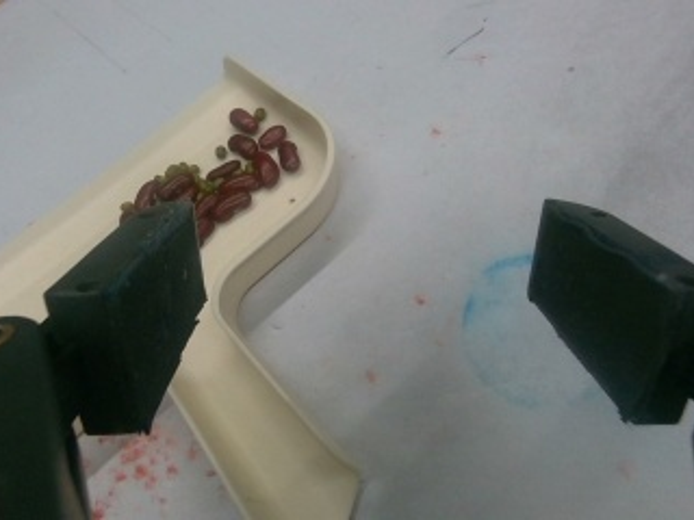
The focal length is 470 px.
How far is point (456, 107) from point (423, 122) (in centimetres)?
1.5

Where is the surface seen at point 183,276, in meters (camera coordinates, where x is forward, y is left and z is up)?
(0.096, 0.033, -0.003)

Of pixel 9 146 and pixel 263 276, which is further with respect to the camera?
pixel 9 146

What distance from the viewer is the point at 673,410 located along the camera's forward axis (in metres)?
0.08

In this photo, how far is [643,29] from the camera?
18.9cm

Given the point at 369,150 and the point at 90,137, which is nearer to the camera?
the point at 369,150

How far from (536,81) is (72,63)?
245 mm

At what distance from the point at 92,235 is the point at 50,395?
157mm

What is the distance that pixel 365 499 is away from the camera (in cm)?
12.9

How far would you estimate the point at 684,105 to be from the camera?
16.9 centimetres

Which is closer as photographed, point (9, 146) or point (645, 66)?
point (645, 66)

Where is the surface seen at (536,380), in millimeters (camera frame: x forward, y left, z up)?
(135, -54, -35)

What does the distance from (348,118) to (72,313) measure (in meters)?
0.15

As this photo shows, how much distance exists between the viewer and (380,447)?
0.442 ft

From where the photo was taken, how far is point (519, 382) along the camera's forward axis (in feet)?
0.45

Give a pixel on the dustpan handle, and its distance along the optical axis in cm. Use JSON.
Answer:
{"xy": [252, 399], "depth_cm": 14.9}

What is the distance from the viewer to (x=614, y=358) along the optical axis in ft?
0.27

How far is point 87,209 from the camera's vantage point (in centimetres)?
20.5

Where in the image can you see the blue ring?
(512, 347)
